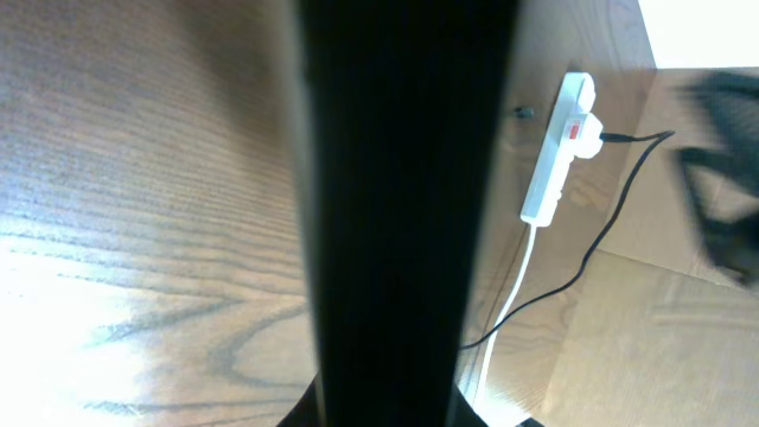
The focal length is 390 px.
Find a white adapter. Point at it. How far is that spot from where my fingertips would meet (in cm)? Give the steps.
Where the fingertips would meet: pixel (378, 350), depth ≈ 9.5 cm
White adapter: pixel (573, 134), depth ≈ 47.0 cm
Ahead = object depth − fingertip depth = 47.0 − 9.5 = 37.5 cm
Right of the fingertips ≈ 23.5 cm
Down from the fingertips ≈ -13.1 cm
Distance = √(ahead² + right² + down²) = √(37.5² + 23.5² + (-13.1)²) = 46.2 cm
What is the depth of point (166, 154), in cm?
19.7
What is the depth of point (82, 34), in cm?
16.2
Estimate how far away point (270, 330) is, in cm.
27.5
